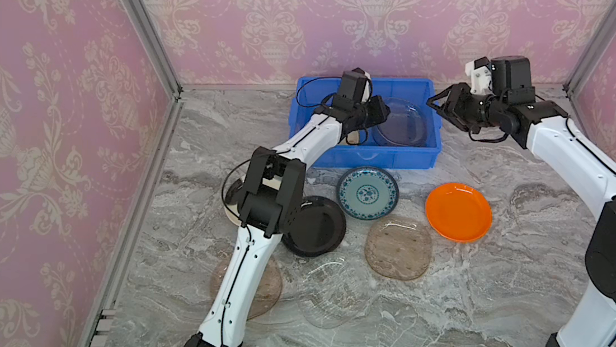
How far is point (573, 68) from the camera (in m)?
1.229
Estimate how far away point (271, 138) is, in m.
1.118
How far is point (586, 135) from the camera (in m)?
1.180
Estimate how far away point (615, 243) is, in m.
0.482
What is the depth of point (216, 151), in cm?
110.0
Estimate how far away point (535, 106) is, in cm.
66.9
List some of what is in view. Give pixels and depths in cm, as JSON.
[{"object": "black round plate", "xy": [308, 225], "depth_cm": 93.7}]
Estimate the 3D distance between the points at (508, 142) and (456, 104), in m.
0.401
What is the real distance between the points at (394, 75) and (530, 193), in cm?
50.0
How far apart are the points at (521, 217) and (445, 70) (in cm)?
47.5
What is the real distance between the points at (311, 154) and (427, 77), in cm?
61.6
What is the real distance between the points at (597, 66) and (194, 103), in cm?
115.3
